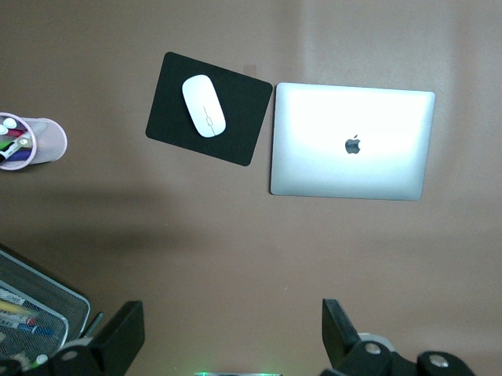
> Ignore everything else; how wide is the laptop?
about 20.9 centimetres
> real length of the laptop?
about 30.5 centimetres
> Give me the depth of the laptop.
about 58.5 centimetres
